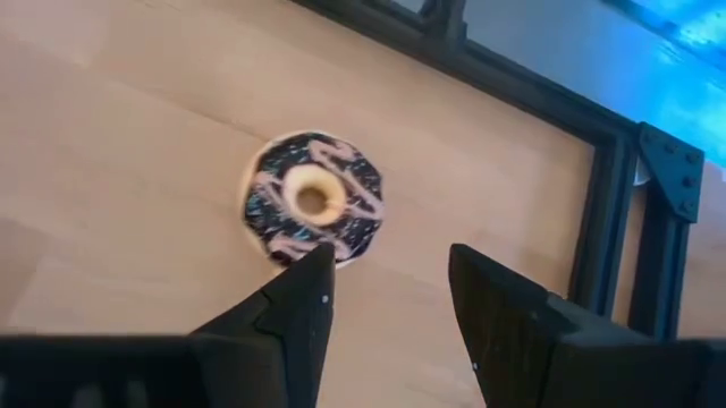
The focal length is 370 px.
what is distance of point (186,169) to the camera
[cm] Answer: 22.5 cm.
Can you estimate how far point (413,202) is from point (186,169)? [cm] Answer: 14.9 cm.
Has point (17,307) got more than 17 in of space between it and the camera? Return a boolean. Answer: False
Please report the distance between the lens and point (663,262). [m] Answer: 0.281 m.
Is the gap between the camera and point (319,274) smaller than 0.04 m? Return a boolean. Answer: False
